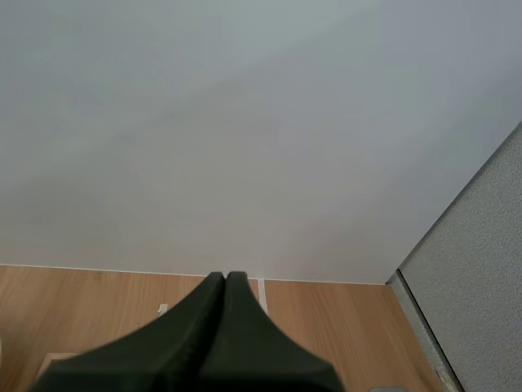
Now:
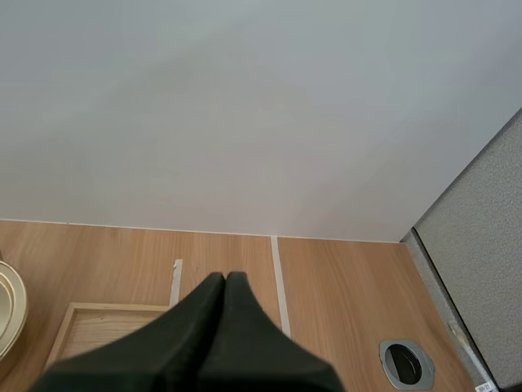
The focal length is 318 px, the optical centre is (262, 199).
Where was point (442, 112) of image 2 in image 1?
[418, 162]
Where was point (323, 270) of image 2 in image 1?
[310, 314]
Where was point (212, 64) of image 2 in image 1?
[201, 118]
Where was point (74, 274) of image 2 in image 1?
[54, 321]
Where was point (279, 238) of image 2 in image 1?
[266, 281]
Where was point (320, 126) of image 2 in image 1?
[304, 174]
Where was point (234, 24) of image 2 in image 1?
[222, 83]
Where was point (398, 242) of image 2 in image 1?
[384, 283]
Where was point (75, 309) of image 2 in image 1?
[52, 360]
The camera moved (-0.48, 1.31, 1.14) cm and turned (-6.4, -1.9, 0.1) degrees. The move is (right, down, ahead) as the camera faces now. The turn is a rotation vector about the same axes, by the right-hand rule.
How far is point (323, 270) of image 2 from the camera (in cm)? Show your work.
In image 1: (310, 314)
Lens distortion: small
Without the rotation = (310, 314) rotated by (6.4, 1.9, -0.1) degrees = (319, 276)
Parallax in y = 276 − 270 = 6 px, too small to triangulate
Depth ≈ 54.6 cm
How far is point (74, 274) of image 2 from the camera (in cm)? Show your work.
In image 1: (54, 321)
Lens distortion: small
Without the rotation = (54, 321) rotated by (6.4, 1.9, -0.1) degrees = (76, 280)
Parallax in y = 280 − 274 = 6 px, too small to triangulate
Depth ≈ 46.0 cm
